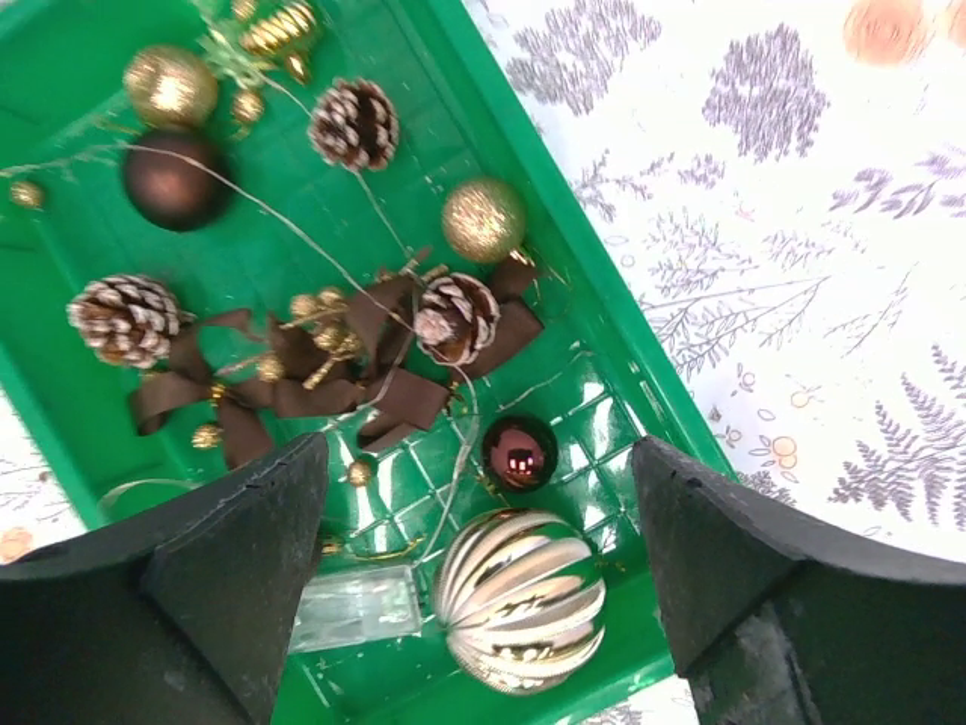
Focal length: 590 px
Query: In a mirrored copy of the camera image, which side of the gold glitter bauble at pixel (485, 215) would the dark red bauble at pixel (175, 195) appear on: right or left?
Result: right
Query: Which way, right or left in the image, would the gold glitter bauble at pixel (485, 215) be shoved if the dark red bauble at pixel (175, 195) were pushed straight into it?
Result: right
